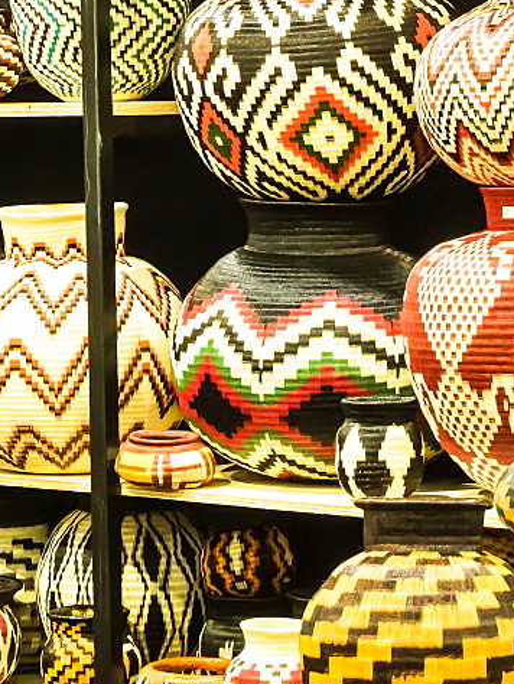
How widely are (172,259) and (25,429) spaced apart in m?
0.51

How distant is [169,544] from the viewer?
3245 millimetres

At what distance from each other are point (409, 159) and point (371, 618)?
1456 mm

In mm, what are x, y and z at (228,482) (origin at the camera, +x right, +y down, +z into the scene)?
(-40, 198, 3036)

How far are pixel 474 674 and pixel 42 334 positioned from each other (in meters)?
1.73

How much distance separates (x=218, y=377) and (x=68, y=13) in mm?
606

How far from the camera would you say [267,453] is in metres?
2.94

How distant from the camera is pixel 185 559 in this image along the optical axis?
3259 mm

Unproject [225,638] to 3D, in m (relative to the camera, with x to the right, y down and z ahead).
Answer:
(-0.05, 0.43, 3.14)

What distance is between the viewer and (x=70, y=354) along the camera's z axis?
10.3ft

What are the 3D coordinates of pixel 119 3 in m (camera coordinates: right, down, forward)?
(-0.20, -0.48, 3.11)

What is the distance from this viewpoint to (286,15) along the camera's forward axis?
2.82 metres

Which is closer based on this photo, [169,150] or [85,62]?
[85,62]

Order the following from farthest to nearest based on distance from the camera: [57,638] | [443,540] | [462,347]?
[57,638] > [462,347] > [443,540]

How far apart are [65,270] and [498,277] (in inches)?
33.6

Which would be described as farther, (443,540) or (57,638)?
(57,638)

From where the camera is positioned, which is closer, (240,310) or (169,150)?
(240,310)

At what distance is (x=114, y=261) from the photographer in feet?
9.89

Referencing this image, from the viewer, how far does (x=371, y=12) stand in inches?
111

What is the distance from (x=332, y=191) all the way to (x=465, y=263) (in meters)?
0.36

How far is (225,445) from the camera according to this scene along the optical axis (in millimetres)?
2968

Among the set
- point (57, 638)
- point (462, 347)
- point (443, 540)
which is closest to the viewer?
point (443, 540)

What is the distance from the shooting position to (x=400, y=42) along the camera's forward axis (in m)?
2.83
